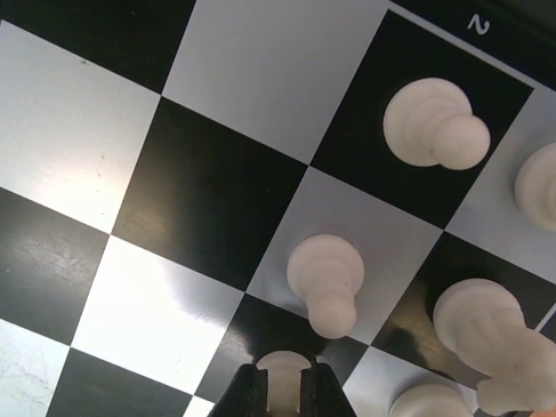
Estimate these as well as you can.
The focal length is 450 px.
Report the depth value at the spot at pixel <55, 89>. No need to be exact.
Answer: About 9 cm
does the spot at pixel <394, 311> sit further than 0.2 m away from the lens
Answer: No
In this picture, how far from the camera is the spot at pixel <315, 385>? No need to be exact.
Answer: About 8 cm
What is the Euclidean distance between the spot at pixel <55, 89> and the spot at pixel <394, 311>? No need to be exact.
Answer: About 8 cm
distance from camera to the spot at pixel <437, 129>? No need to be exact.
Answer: About 7 cm
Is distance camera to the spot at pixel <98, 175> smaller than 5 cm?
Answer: No
